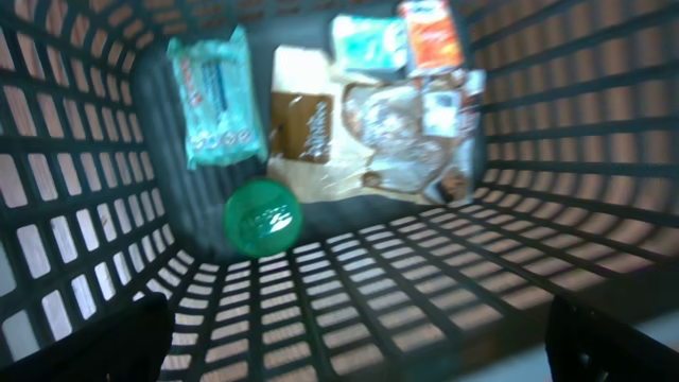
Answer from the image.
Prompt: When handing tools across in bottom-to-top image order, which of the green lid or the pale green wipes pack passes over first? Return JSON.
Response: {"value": "the green lid"}

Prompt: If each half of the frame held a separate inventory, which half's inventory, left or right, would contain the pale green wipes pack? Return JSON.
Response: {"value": "left"}

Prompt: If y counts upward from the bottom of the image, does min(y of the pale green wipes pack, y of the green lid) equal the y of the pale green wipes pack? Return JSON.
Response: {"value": "no"}

